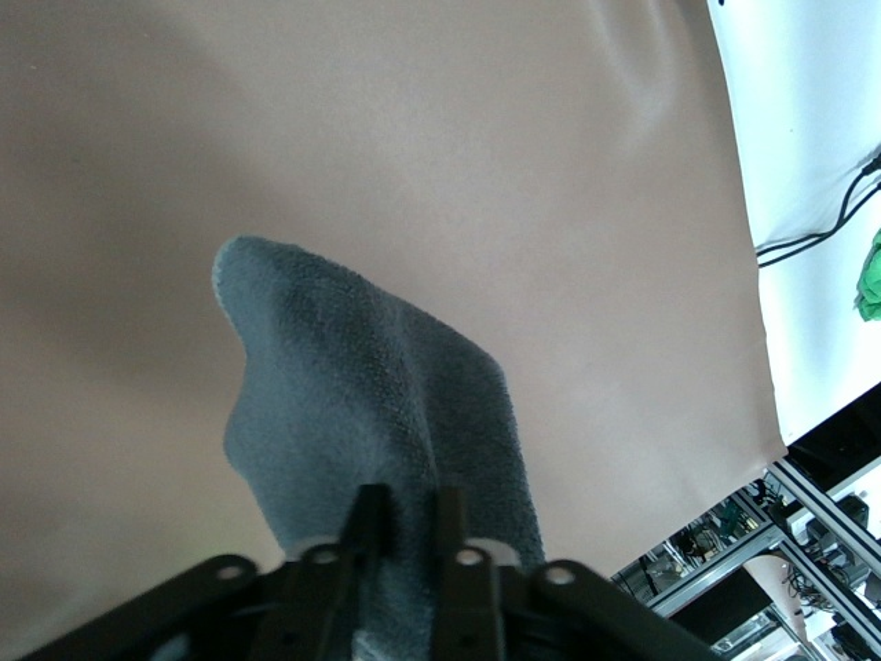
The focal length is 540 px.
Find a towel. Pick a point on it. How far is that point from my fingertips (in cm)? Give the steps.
Where the fingertips would meet: at (411, 538), depth: about 16.4 cm
Towel: at (365, 391), depth: about 15.4 cm
Ahead = object depth - fingertip depth = 15.4 - 16.4 = -1.0 cm
Right of the fingertips: about -1.2 cm
Down from the fingertips: about -4.6 cm
Distance = sqrt(ahead^2 + right^2 + down^2) = sqrt((-1.0)^2 + (-1.2)^2 + (-4.6)^2) = 4.9 cm
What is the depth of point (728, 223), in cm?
69.1
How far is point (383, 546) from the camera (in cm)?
14.3
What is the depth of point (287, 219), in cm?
46.5
